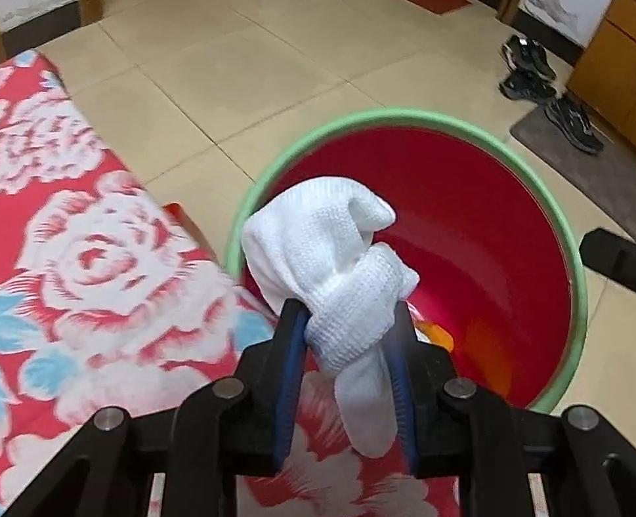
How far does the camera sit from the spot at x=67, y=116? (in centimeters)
approximately 22.5 cm
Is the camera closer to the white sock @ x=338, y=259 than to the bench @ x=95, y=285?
yes
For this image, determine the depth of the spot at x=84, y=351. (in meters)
approximately 0.153 m
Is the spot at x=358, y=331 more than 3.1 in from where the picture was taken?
yes
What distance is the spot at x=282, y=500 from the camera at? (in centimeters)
approximately 13.5 cm
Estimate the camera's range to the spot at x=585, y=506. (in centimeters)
approximately 4.4 cm
